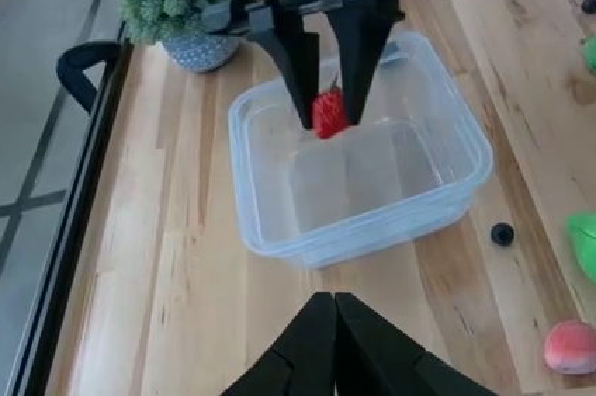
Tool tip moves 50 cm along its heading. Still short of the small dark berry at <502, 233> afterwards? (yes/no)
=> No
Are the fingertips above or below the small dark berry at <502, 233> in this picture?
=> Below
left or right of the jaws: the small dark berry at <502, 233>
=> Right
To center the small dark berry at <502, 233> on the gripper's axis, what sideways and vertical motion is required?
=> Right: 12.8 cm, down: 4.8 cm
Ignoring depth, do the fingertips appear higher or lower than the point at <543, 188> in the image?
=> Lower
